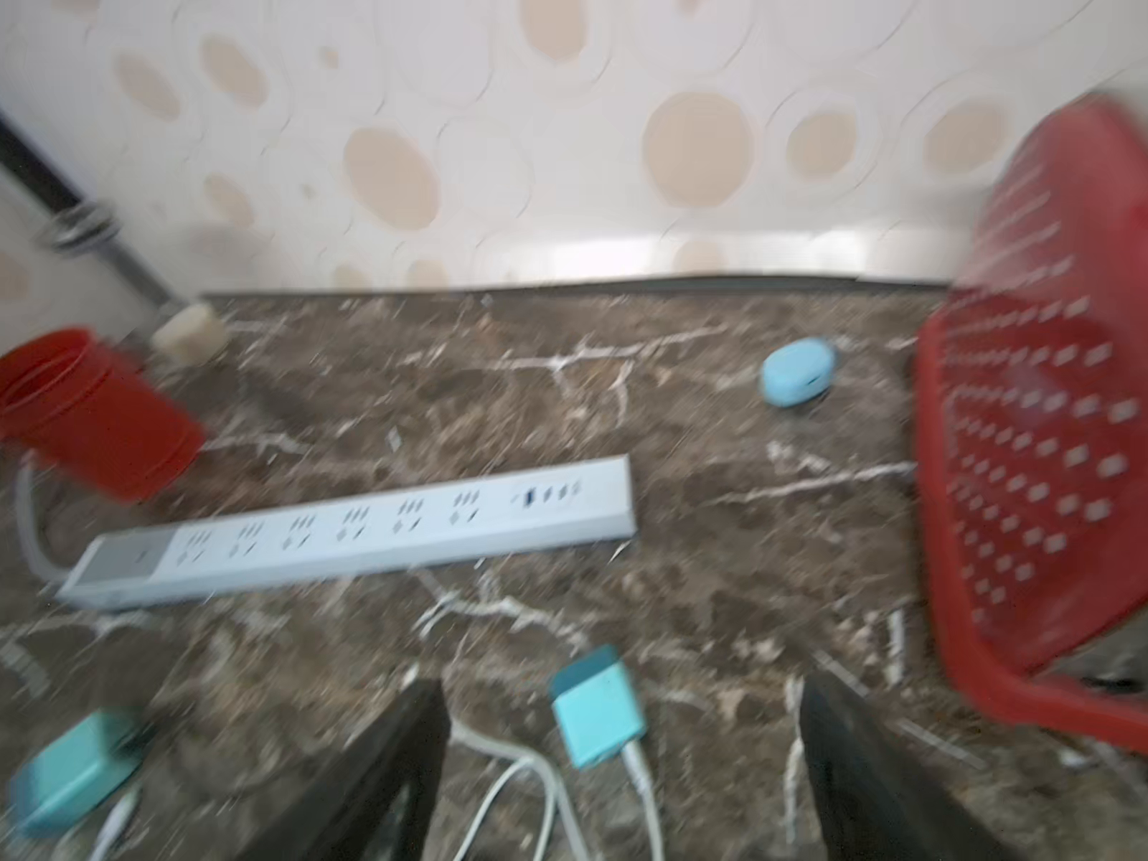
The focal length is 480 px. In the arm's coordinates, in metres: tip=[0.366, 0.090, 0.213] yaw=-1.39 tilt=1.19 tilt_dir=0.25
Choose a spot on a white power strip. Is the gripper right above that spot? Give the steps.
White power strip: pixel (550, 506)
Going straight down, the gripper lands at: (689, 811)
Gap right in the image ≈ -0.080 m
Gap up in the image ≈ 0.154 m
Image right, in the arm's axes = (cos(yaw), sin(yaw)) = (cos(-1.39), sin(-1.39)) = (0.180, -0.984)
Image up, in the arm's axes = (-sin(yaw), cos(yaw)) = (0.984, 0.180)
Move = gap right × image right + gap up × image up = -0.080 × (0.180, -0.984) + 0.154 × (0.984, 0.180) = (0.137, 0.106) m
Target = tip + move = (0.366, 0.090) + (0.137, 0.106) = (0.503, 0.196) m
Distance to move = √(0.137² + 0.106²) = 0.173 m
Lined up (within 0.02 m)? 0.173 ≥ 0.02, so no
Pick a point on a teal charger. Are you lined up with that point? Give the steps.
Teal charger: pixel (72, 775)
Going straight down, the gripper lands at: (689, 811)
Gap right in the image ≈ -0.355 m
Gap up in the image ≈ 0.013 m
Image right, in the arm's axes = (cos(yaw), sin(yaw)) = (cos(-1.39), sin(-1.39)) = (0.180, -0.984)
Image up, in the arm's axes = (-sin(yaw), cos(yaw)) = (0.984, 0.180)
Move = gap right × image right + gap up × image up = -0.355 × (0.180, -0.984) + 0.013 × (0.984, 0.180) = (-0.051, 0.352) m
Target = tip + move = (0.366, 0.090) + (-0.051, 0.352) = (0.315, 0.442) m
Distance to move = √((-0.051)² + 0.352²) = 0.356 m
Lined up (within 0.02 m)? 0.356 ≥ 0.02, so no
